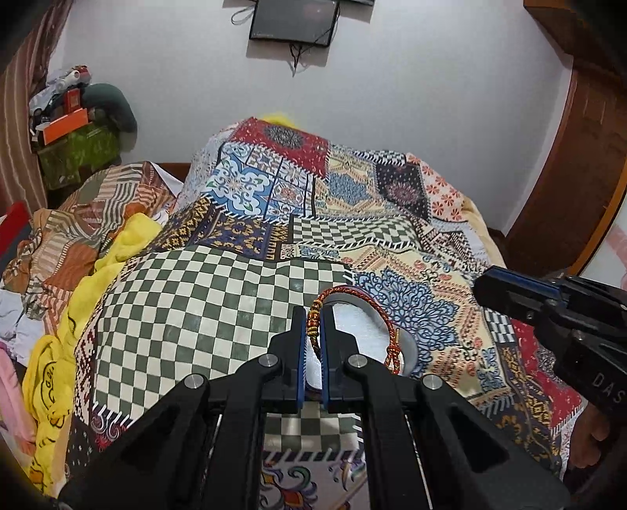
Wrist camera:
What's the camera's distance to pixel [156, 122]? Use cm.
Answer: 104.1 cm
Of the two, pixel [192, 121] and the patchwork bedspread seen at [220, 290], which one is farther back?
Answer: Pixel [192, 121]
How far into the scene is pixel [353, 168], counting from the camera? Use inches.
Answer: 24.2 in
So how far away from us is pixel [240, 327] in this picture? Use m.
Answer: 0.191 m
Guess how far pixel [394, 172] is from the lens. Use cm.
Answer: 63.4 cm
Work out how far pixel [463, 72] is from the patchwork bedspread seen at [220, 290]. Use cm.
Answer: 163.5 cm
